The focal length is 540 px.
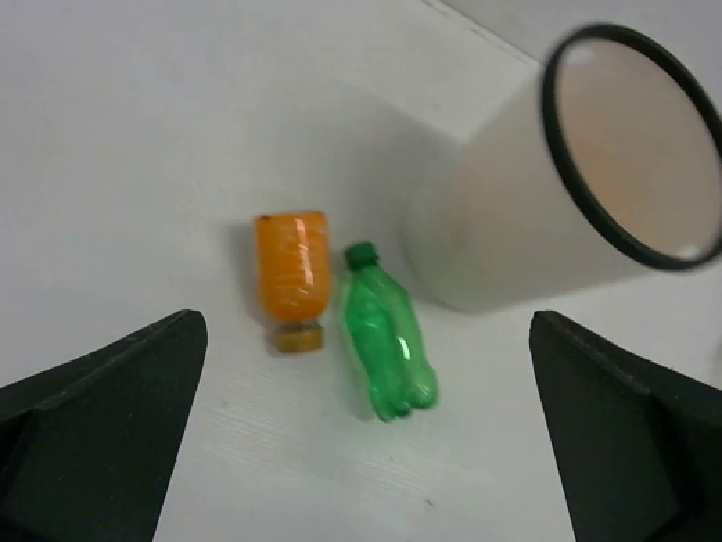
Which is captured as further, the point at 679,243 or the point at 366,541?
the point at 366,541

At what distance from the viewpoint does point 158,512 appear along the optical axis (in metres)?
0.13

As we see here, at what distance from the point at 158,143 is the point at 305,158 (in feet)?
0.45

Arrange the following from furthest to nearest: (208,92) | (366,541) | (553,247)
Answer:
(208,92) > (366,541) > (553,247)

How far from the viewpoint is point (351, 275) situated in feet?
1.64

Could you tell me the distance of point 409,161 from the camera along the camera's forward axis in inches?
23.17

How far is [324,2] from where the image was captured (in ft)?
1.98

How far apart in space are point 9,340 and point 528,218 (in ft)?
1.26

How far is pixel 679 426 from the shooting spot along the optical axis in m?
0.07

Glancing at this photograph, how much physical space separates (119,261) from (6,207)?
0.09 m

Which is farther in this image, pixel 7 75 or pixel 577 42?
pixel 7 75

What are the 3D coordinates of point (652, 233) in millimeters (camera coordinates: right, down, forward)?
(243, -31, 438)

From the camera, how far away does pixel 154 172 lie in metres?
0.48

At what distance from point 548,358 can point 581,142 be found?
0.42 m

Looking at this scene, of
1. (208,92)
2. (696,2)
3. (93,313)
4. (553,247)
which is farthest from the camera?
(696,2)

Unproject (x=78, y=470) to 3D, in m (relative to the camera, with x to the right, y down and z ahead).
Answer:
(-0.048, 0.034, 0.094)

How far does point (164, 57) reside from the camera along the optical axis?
509 millimetres

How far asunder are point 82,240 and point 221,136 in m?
0.15

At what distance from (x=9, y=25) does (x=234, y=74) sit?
0.614ft

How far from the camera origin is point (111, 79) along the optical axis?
0.48 metres

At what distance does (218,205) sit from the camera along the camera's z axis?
49.1 cm

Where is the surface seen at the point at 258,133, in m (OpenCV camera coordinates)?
(-0.099, -0.133, 0.526)

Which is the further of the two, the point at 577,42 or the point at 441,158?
the point at 441,158
